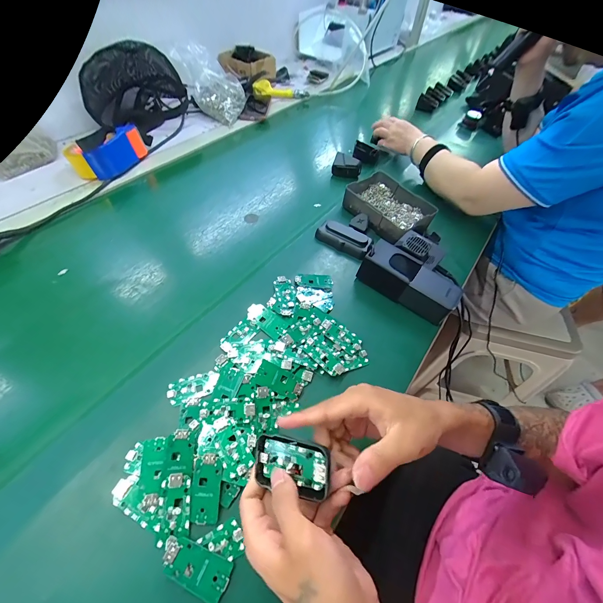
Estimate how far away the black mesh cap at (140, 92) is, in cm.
72.7
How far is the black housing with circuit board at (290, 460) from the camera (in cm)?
24.8
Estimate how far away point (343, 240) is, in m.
0.523
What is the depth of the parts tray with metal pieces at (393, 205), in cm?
59.1
